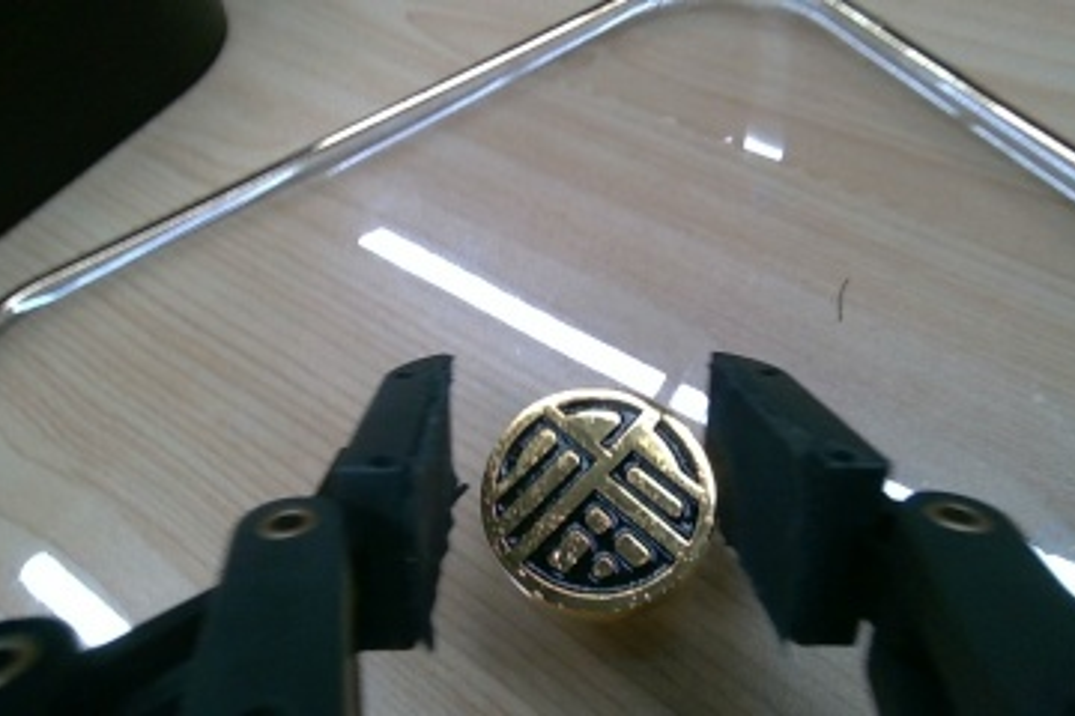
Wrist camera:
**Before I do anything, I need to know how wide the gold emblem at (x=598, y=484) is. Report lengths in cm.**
3.2 cm

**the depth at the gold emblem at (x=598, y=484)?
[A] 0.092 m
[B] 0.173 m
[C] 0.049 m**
A

